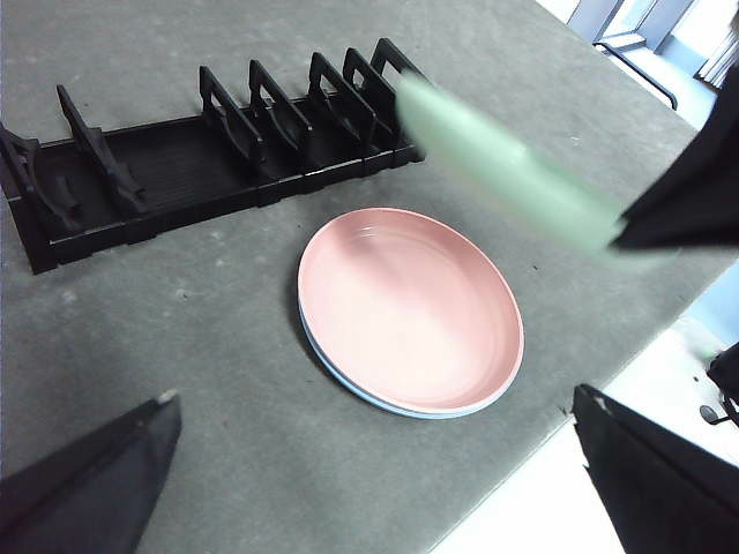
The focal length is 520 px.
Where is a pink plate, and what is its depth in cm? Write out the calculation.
Pixel: (411, 312)
Edges: (324, 225), (497, 398)
Size in pixels = sqrt((497 - 324)^2 + (398 - 225)^2) = 245 px
Actual size: about 20.1 cm
Distance = focal length * actual size / size in pixels = 520 * 20.1 / 245 = 42.7 cm
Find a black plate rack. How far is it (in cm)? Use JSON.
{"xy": [88, 193], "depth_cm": 43.8}
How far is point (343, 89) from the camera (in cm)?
53.9
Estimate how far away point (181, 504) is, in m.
0.329
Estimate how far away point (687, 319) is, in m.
0.577
